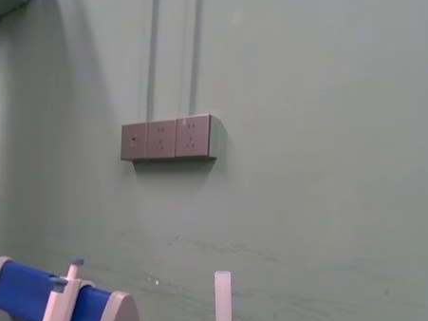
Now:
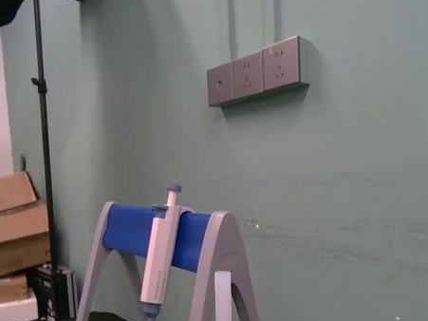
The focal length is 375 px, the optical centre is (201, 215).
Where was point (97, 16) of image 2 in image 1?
[12, 42]
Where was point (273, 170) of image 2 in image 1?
[177, 231]
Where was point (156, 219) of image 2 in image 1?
[53, 294]
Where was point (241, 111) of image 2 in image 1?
[152, 169]
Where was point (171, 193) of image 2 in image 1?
[72, 266]
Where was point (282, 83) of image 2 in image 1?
[192, 153]
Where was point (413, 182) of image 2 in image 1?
[296, 261]
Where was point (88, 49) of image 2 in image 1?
out of view
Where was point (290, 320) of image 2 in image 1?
out of view
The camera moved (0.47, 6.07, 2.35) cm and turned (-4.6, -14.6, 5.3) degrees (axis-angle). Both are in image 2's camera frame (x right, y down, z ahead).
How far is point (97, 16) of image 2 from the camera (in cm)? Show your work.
Match in image 1: (12, 42)
Lens distortion: small
Corrected for the turn = (12, 42) rotated by (4.6, 14.6, -5.3) degrees = (100, 36)
Parallax in y = 36 − 16 = 20 px
Pixels from centre = 36 − 215 = -179 px
Depth = (focal length × move down − pixels from centre × move ahead) ÷ parallax = (375 × 6.07 − (-179) × 2.35) ÷ 20 = (2276.25 − (-420.65)) ÷ 20 = 2696.9 ÷ 20 = 134.8 cm
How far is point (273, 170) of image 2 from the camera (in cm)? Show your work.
Match in image 1: (177, 231)
Lens distortion: small
Corrected for the turn = (177, 231) rotated by (4.6, 14.6, -5.3) degrees = (274, 198)
Parallax in y = 198 − 170 = 28 px
Pixels from centre = 198 − 215 = -17 px
Depth = (focal length × move down − pixels from centre × move ahead) ÷ parallax = (375 × 6.07 − (-17) × 2.35) ÷ 28 = (2276.25 − (-39.95)) ÷ 28 = 2316.2 ÷ 28 = 82.7 cm
